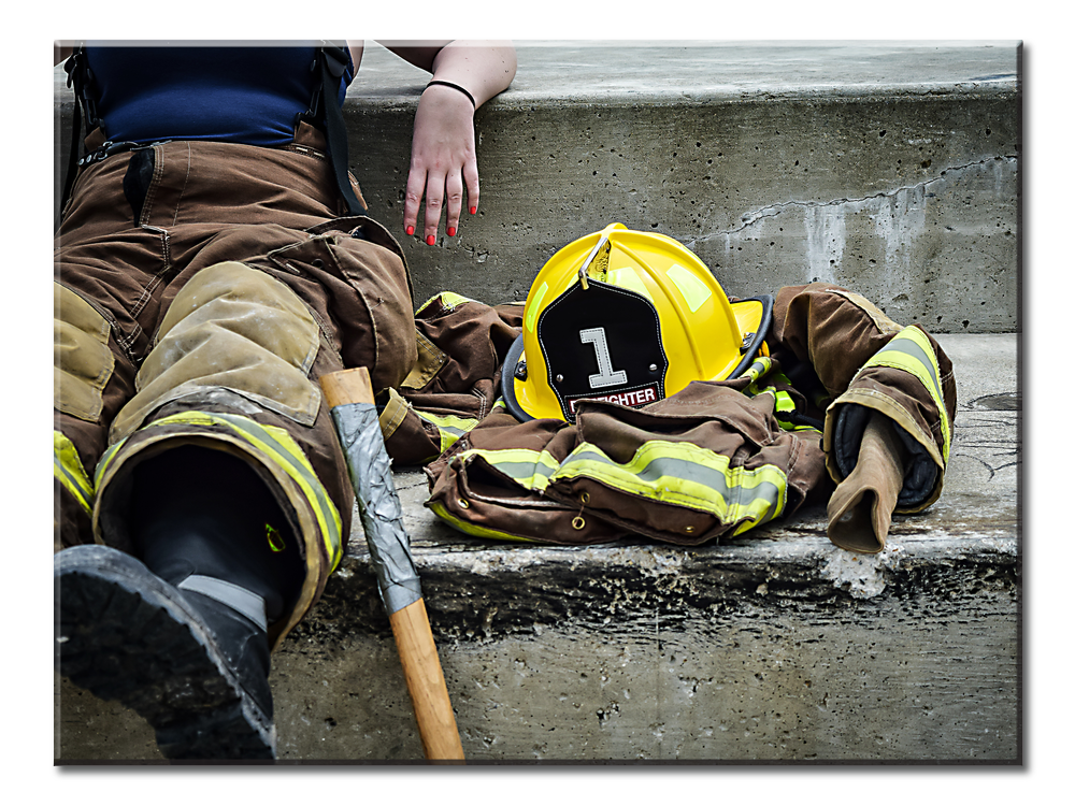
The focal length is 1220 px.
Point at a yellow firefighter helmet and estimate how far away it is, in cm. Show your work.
Pixel: (626, 327)
Opposite edges: (507, 355), (770, 297)
Apparent size = √((770 - 507)² + (355 - 297)²) = 269 px
True size ≈ 36.0 cm
Distance = focal length × true size / apparent size = 1220 × 36.0 / 269 = 163.3 cm
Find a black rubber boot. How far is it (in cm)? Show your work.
Pixel: (185, 606)
Opposite edges: (174, 757), (196, 447)
Apparent size = √((196 - 174)² + (757 - 447)²) = 311 px
True size ≈ 26.5 cm
Distance = focal length × true size / apparent size = 1220 × 26.5 / 311 = 104.0 cm
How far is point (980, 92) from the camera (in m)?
2.003
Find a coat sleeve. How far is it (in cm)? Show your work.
Pixel: (870, 380)
Opposite edges: (794, 288), (943, 479)
Apparent size = √((943 - 794)² + (479 - 288)²) = 242 px
True size ≈ 28.5 cm
Distance = focal length × true size / apparent size = 1220 × 28.5 / 242 = 143.7 cm
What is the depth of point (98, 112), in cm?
167.7
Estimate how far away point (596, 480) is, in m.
1.315
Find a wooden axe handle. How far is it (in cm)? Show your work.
Pixel: (411, 615)
Opposite edges: (343, 370), (446, 757)
Apparent size = √((446 - 343)² + (757 - 370)²) = 400 px
True size ≈ 40.0 cm
Distance = focal length × true size / apparent size = 1220 × 40.0 / 400 = 122.0 cm
